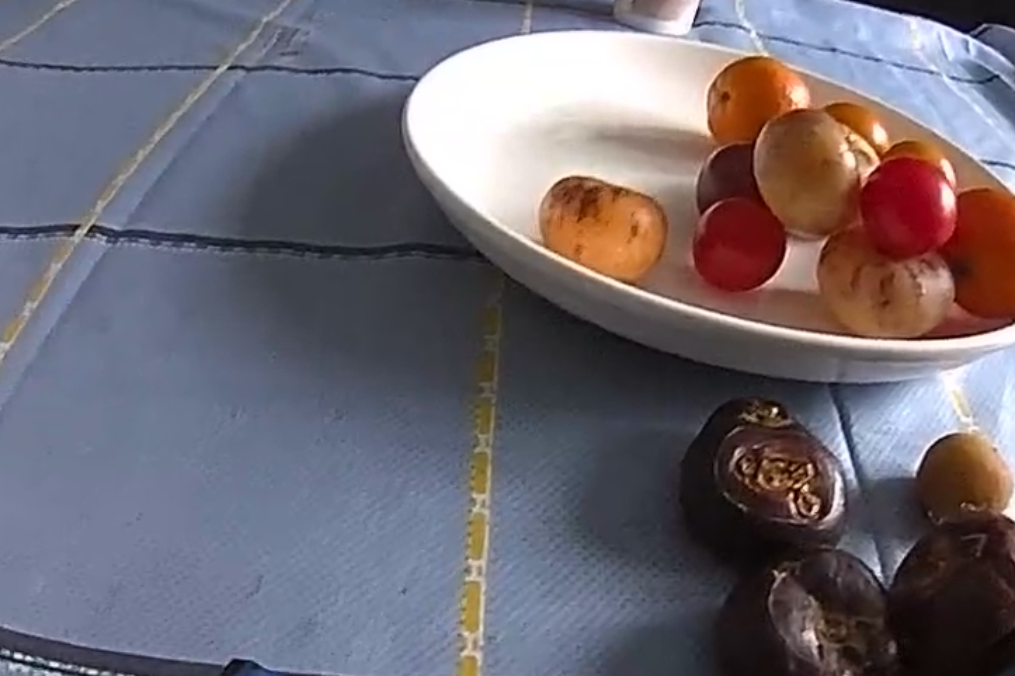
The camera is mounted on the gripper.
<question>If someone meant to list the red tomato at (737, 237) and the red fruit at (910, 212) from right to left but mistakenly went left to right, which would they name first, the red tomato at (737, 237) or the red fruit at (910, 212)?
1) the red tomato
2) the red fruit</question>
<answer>1</answer>
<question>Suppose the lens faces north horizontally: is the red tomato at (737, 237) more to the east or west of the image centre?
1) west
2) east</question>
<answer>2</answer>
